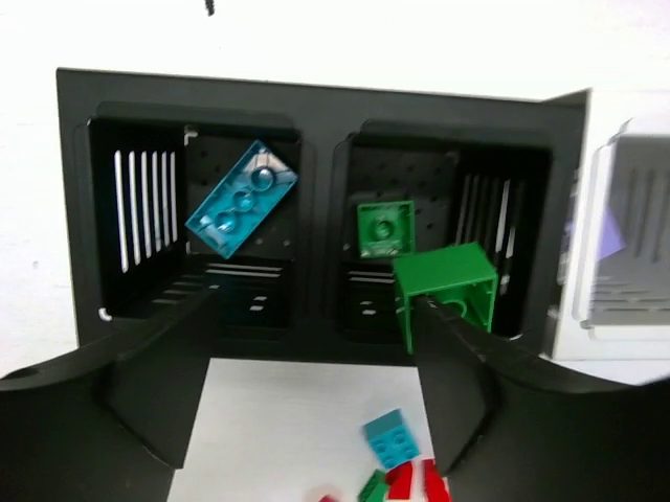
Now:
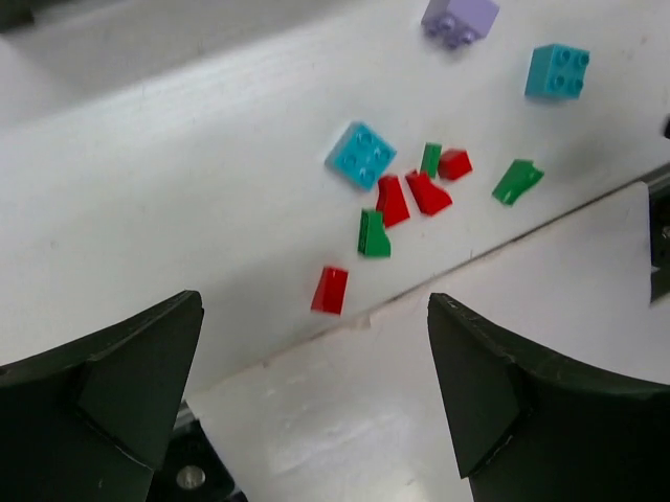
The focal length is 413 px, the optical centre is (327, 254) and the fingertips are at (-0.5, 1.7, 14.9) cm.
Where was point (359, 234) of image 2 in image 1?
[363, 487]
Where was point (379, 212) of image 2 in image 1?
[387, 485]
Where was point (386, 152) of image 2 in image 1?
[412, 452]
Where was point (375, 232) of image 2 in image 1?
[376, 495]
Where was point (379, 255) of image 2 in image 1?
out of view
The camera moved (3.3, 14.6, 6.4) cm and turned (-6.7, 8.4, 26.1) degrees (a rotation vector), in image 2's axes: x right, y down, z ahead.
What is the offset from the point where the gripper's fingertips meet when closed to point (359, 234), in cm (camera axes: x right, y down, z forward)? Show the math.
In image 1: (363, 487)
Lens distortion: small
Corrected for the turn = (363, 487) rotated by (6.7, -8.4, -26.1) degrees = (386, 402)
Parallax in y = 402 − 234 = 168 px
Pixels from centre = 402 − 254 = 148 px
Depth = (focal length × move down − pixels from centre × move ahead) / parallax = (413 × 14.6 − 148 × 6.4) / 168 = (6029.8 − 947.2) / 168 = 5082.6 / 168 = 30.3 cm
Right of the camera = (x − centre x) × depth / focal length = (359 − 327) × 30.3 / 413 = 2.3 cm
Down from the camera = (y − centre y) × depth / focal length = (234 − 254) × 30.3 / 413 = -1.5 cm
Offset = (right, down, depth) − fingertips = (2.3, -1.5, 30.3) − (-0.5, 1.7, 14.9) = (2.8, -3.2, 15.4) cm
Between the fingers? no
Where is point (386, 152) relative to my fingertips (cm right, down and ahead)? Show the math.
In image 1: (412, 452)
Lens distortion: small
Corrected for the turn = (412, 452) rotated by (6.7, -8.4, -26.1) degrees = (412, 352)
Parallax in y = 352 − 152 = 200 px
Pixels from centre = 352 − 254 = 98 px
Depth = (focal length × move down − pixels from centre × move ahead) / parallax = (413 × 14.6 − 98 × 6.4) / 200 = (6029.8 − 627.2) / 200 = 5402.6 / 200 = 27.0 cm
Right of the camera = (x − centre x) × depth / focal length = (386 − 327) × 27.0 / 413 = 3.9 cm
Down from the camera = (y − centre y) × depth / focal length = (152 − 254) × 27.0 / 413 = -6.7 cm
Offset = (right, down, depth) − fingertips = (3.9, -6.7, 27.0) − (-0.5, 1.7, 14.9) = (4.4, -8.4, 12.1) cm
Between the fingers? no
